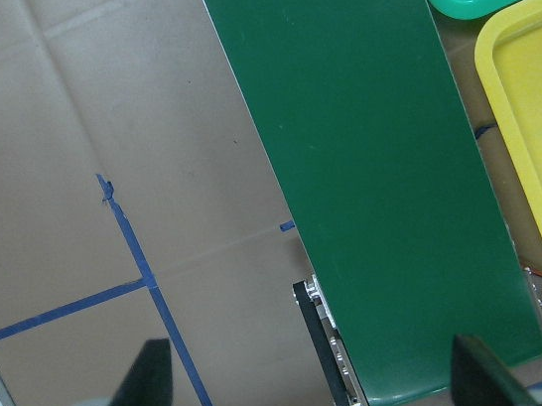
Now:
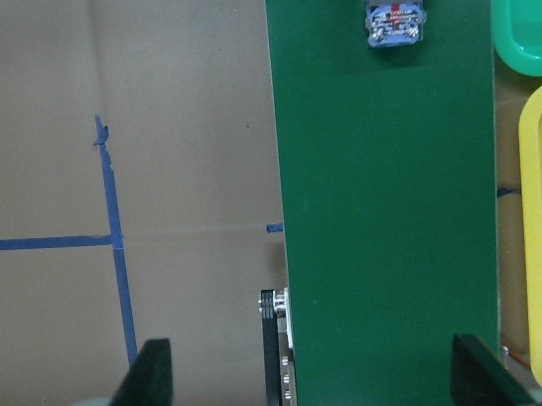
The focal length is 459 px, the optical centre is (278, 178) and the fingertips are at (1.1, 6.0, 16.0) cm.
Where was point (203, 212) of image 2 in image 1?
[220, 231]
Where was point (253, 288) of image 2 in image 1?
[285, 285]
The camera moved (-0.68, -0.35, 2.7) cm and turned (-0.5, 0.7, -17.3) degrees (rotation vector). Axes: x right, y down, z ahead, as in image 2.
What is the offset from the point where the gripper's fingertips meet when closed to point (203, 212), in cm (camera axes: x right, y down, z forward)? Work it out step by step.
Match in image 1: (220, 231)
Lens distortion: small
Corrected for the turn = (220, 231) rotated by (0.5, -0.7, 17.3) degrees = (202, 207)
Parallax in y = 207 - 212 = -5 px, too small to triangulate
Depth: about 40.8 cm
Right of the camera = (x - centre x) * depth / focal length = (203 - 278) * 40.8 / 459 = -6.7 cm
Down from the camera = (y - centre y) * depth / focal length = (212 - 178) * 40.8 / 459 = 3.0 cm
Offset = (right, down, depth) - fingertips = (-6.7, 3.0, 40.8) - (1.1, 6.0, 16.0) = (-7.8, -3.0, 24.8) cm
Would closing now pinch that exact spot? no
